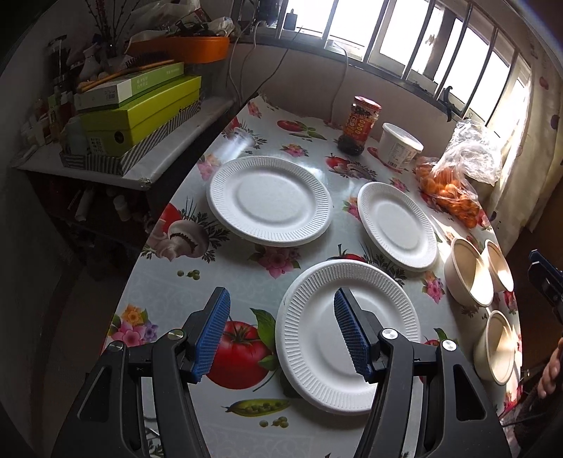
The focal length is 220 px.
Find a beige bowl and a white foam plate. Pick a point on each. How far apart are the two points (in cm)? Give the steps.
Beige bowl: at (464, 269), depth ≈ 28.4 cm
White foam plate: at (272, 202), depth ≈ 29.8 cm
Offset across the image ≈ 36.3 cm
Depth offset = 29.8 − 28.4 = 1.4 cm
Total distance = √(offset across the image² + depth offset²) = √(36.3² + 1.4²) = 36.3 cm
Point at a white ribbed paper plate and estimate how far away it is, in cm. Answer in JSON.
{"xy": [396, 223], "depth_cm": 32.7}
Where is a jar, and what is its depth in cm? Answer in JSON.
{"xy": [364, 113], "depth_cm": 37.9}
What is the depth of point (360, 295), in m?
0.234
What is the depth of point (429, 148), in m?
0.611
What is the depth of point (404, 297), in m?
0.230
